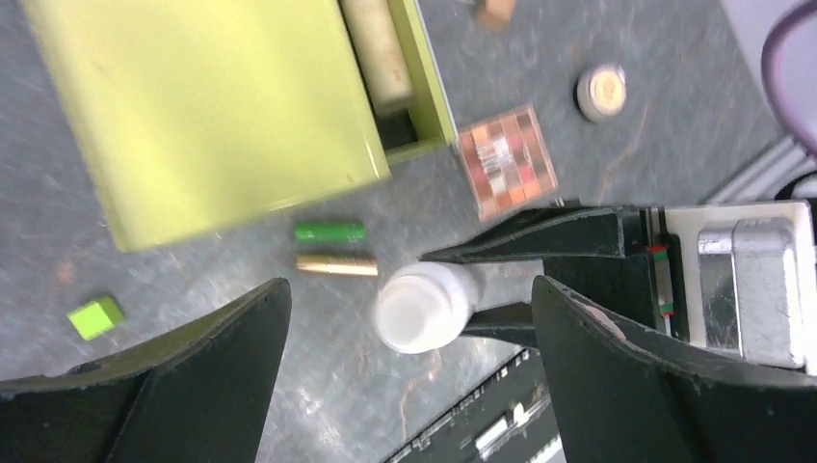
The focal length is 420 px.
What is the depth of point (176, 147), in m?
0.21
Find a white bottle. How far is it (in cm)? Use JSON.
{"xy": [430, 294], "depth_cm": 17.7}
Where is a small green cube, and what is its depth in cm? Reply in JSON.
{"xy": [97, 315], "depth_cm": 34.8}
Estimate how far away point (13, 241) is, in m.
0.35
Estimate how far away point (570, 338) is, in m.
0.11
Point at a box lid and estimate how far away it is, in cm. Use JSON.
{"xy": [211, 86], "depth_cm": 21.6}
